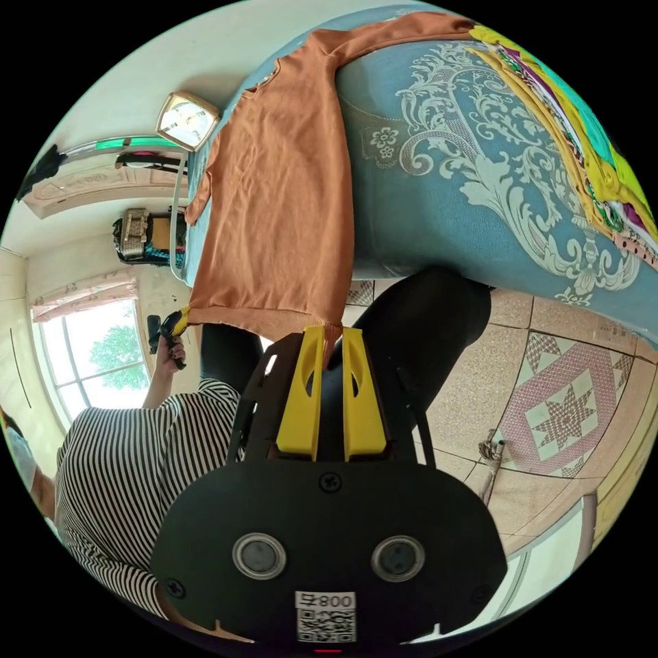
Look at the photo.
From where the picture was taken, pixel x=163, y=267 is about 99 inches away.
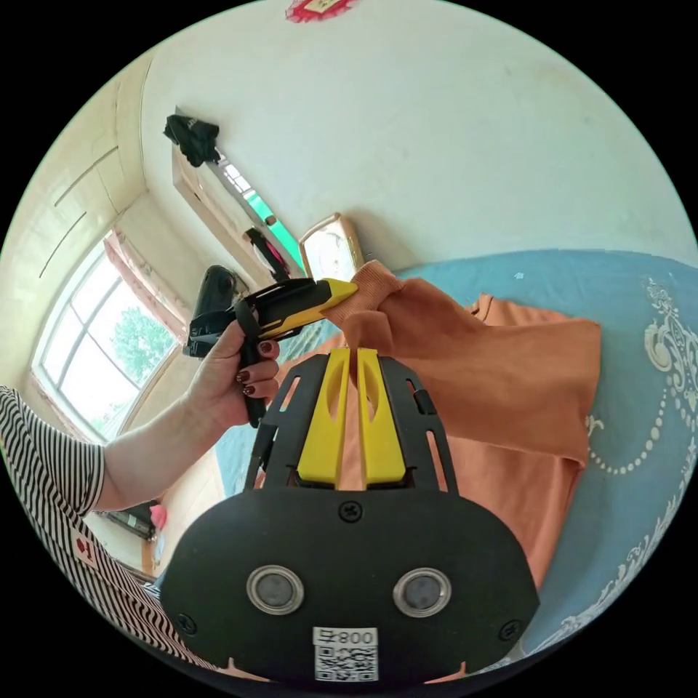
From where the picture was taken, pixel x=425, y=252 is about 31 inches away.
